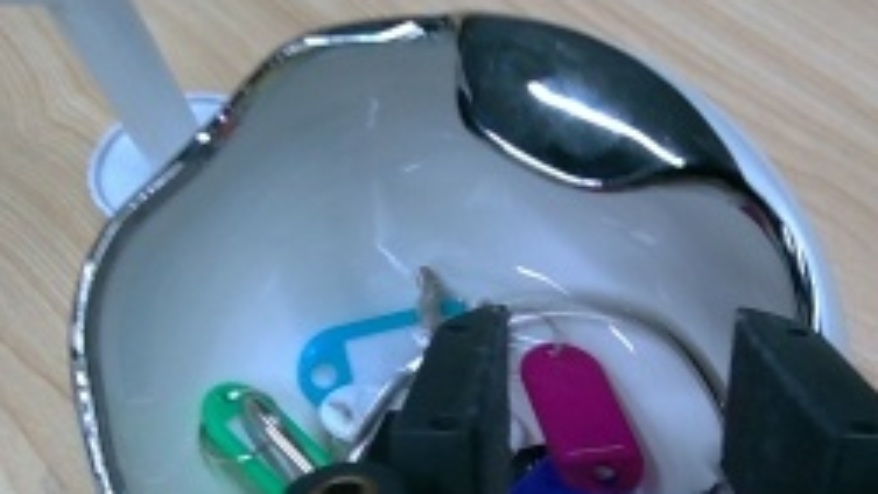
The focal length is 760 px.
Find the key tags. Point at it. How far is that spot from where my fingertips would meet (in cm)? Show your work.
Where the fingertips would meet: at (618, 390), depth ≈ 11.2 cm
Key tags: at (578, 418), depth ≈ 17.1 cm
Ahead = object depth - fingertip depth = 17.1 - 11.2 = 5.9 cm
Right of the fingertips ≈ -0.4 cm
Down from the fingertips ≈ 1.0 cm
Straight-line distance = √(ahead² + right² + down²) = √(5.9² + (-0.4)² + 1.0²) = 6.0 cm
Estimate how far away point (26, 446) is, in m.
0.212
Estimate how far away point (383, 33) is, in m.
0.134
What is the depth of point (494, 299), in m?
0.180
